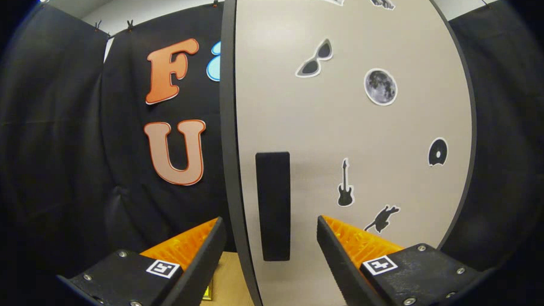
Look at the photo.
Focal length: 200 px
(1) What's the distance from my viewpoint to the moon at (380, 87)?
(A) 0.342 m (B) 0.180 m
Solution: (B)
(2) Depth order question: does pixel (196, 140) come after pixel (260, 44) going away from the camera?
(A) No (B) Yes
Solution: (B)
(3) The guitar at (344, 192) is how far from the camera?
(A) 0.119 m (B) 0.071 m (C) 0.200 m
Solution: (C)
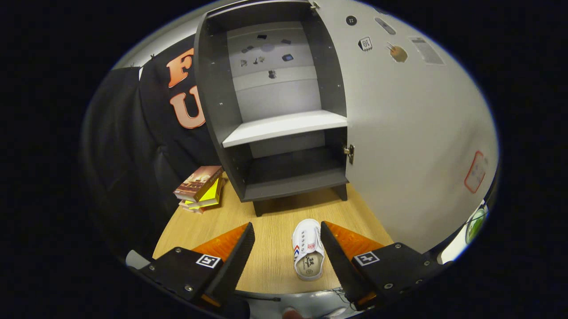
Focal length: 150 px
(4) What's the distance from my viewpoint to the metal hinge at (350, 153)?
(A) 0.369 m (B) 0.957 m (C) 1.539 m (D) 0.595 m
Solution: (A)
(5) Depth order question: does the single small white shoe at (308, 248) come after the dark grey shoe cabinet at (275, 115) going away from the camera?
(A) Yes (B) No
Solution: (B)
(6) The light wood-grain table at (271, 262) is how far from the camera?
(A) 0.631 m (B) 0.310 m
Solution: (B)
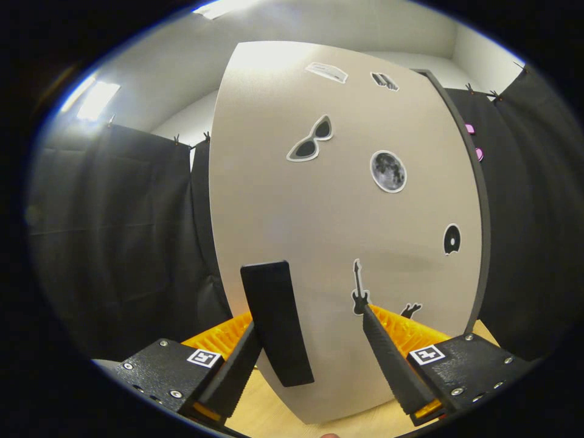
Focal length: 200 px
(7) What's the distance from my viewpoint to pixel (194, 162)?
(A) 1.804 m (B) 0.749 m (C) 1.163 m
Solution: (C)
(8) Depth order question: does pixel (187, 201) come after pixel (155, 269) going away from the camera?
(A) No (B) Yes
Solution: (B)
(9) Pixel (166, 244) is how far from the camera?
(A) 0.907 m (B) 0.465 m
Solution: (A)
